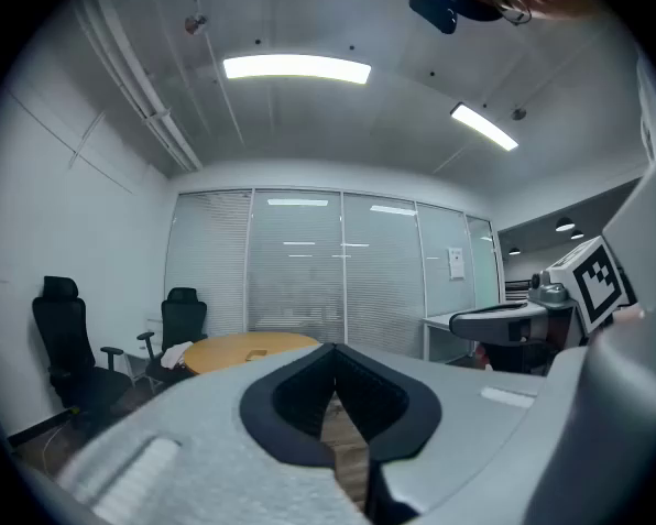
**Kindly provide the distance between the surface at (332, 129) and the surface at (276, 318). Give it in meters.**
2.84 m.

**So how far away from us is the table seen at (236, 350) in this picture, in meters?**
1.01 m.

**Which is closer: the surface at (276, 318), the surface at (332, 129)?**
The surface at (276, 318).

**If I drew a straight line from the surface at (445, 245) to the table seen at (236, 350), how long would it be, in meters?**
2.86 m.

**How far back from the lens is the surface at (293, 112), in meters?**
1.99 m.

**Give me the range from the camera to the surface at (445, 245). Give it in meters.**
2.21 m.

